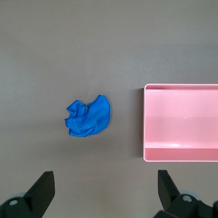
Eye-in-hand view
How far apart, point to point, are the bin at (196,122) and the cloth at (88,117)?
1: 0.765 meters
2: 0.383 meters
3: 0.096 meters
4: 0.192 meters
2
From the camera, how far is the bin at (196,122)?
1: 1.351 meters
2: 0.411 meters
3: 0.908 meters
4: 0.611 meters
4
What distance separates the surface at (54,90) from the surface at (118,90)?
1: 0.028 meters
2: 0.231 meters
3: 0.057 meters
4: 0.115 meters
2
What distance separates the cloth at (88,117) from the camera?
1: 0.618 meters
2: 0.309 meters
1
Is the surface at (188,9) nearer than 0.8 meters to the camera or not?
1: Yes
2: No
1
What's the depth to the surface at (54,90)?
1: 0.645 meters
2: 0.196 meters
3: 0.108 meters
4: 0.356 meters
1
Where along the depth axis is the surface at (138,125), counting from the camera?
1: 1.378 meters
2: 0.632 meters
2
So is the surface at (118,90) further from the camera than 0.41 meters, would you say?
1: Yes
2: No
1
